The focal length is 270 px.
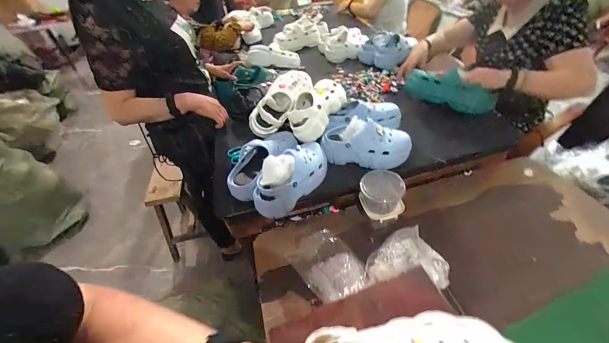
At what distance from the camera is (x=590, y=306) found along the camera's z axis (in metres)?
0.56

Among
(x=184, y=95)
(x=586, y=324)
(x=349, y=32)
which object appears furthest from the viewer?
(x=349, y=32)

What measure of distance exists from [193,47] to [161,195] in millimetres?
733

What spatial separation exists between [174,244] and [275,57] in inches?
43.19

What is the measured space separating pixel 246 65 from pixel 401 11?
1331mm

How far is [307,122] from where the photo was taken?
782 mm

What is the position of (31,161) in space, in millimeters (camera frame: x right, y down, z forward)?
(-1668, -58, 1620)

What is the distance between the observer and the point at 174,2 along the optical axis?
1.44 m

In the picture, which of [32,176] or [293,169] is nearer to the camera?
[293,169]

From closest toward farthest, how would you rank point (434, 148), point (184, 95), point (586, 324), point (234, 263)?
point (586, 324) < point (184, 95) < point (434, 148) < point (234, 263)

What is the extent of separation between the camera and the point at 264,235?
78.5 centimetres

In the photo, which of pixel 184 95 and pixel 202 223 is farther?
pixel 202 223

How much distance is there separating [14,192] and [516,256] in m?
2.38

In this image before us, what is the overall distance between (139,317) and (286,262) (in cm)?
47.2

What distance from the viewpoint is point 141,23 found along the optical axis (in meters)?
0.75

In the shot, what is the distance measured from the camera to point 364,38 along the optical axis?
132.4 centimetres

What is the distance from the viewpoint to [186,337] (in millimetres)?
267

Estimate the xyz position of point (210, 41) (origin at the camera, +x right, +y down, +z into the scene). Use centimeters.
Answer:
(-49.3, -68.6, 139.6)

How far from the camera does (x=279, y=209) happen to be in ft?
2.20

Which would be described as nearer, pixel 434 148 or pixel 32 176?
pixel 434 148

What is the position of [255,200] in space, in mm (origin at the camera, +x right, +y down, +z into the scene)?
(-126, 73, 682)

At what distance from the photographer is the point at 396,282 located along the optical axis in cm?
39.9

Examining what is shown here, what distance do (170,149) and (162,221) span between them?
528 mm
